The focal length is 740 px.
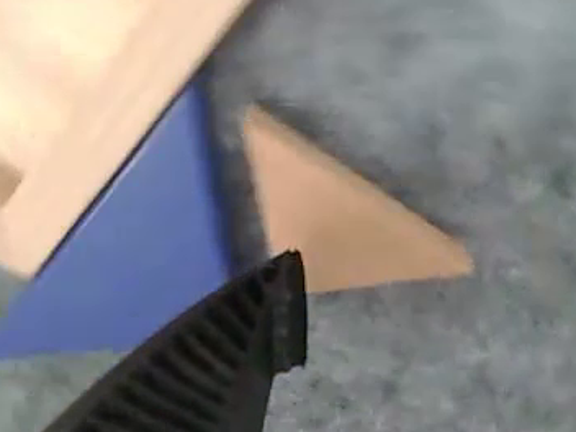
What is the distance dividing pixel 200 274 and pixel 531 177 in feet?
0.207

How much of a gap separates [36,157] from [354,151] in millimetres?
54

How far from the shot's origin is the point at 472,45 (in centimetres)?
12.3

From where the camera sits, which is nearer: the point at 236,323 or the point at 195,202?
the point at 236,323

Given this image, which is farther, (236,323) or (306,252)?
(306,252)

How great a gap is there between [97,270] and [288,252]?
35 millimetres

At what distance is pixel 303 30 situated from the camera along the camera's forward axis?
123mm

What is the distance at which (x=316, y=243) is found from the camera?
0.132 meters

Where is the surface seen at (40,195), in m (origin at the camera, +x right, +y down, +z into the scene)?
(-0.041, -0.004, 0.128)

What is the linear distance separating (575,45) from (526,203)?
0.031 meters

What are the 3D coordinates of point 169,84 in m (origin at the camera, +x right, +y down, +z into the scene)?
(-0.019, -0.021, 0.119)

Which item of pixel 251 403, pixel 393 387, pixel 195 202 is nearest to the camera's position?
pixel 251 403

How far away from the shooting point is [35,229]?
0.430ft

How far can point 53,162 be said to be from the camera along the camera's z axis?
126mm

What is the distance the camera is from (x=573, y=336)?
15.1cm

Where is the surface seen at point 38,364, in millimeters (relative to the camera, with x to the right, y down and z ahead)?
(-48, 29, 153)

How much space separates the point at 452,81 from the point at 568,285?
0.163ft

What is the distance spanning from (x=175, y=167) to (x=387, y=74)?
0.039 meters

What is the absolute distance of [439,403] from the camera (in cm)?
15.9

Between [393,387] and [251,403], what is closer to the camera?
[251,403]

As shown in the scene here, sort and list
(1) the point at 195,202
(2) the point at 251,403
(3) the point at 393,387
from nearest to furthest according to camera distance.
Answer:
1. (2) the point at 251,403
2. (1) the point at 195,202
3. (3) the point at 393,387

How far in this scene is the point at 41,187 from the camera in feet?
0.420

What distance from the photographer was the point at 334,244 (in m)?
0.132
